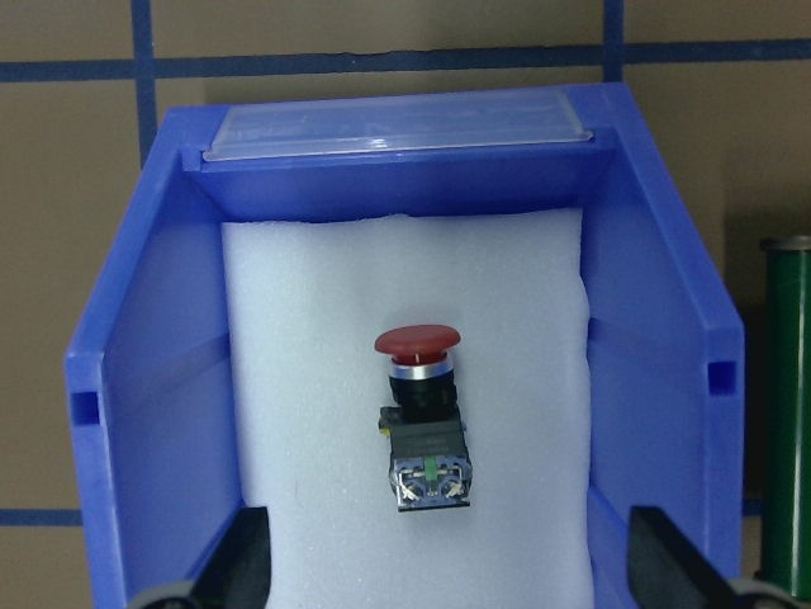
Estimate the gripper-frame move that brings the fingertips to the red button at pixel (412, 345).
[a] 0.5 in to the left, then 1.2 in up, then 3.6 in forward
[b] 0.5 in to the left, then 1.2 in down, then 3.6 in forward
[a]

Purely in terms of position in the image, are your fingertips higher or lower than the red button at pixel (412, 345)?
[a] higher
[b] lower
[b]

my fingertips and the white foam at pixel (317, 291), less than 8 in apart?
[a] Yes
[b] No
[a]

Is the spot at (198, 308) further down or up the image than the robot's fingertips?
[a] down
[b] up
[b]

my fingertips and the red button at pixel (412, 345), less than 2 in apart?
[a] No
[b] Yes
[a]

